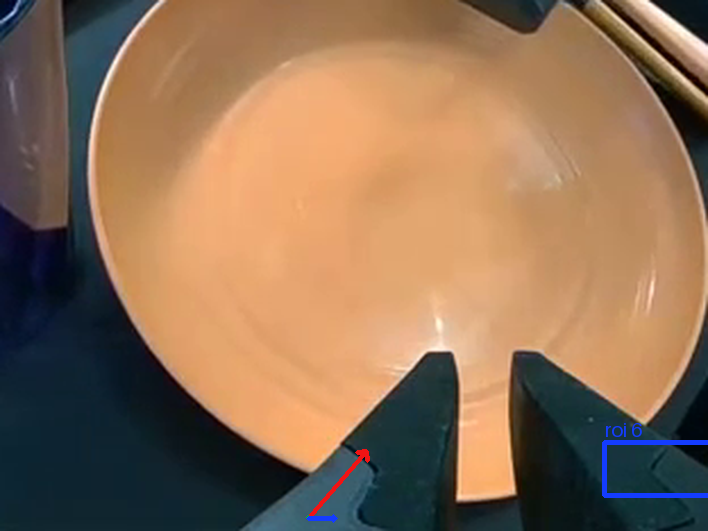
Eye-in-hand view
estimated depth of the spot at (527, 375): 9.6 centimeters
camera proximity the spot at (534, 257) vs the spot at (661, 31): the spot at (534, 257)
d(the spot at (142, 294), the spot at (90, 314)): 3.2 centimeters
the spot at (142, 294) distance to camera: 25.2 centimeters
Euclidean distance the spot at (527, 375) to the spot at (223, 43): 25.3 centimeters
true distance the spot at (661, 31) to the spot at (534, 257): 16.6 centimeters
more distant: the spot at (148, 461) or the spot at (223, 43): the spot at (223, 43)
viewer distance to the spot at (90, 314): 27.2 centimeters
